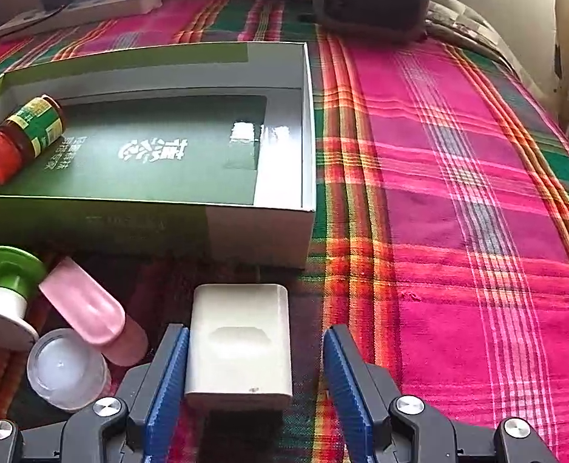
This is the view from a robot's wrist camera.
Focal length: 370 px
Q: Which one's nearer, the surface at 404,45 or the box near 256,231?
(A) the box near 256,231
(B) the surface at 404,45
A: (A)
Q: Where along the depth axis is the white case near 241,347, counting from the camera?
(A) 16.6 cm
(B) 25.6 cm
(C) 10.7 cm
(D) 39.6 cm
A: (C)
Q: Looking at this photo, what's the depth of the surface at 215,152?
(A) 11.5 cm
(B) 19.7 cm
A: (B)
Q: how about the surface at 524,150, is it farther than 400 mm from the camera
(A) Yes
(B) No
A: (B)
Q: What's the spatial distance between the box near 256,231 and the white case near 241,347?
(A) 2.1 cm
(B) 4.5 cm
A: (B)
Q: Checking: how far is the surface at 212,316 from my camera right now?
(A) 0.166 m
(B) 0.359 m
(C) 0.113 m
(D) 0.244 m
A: (C)
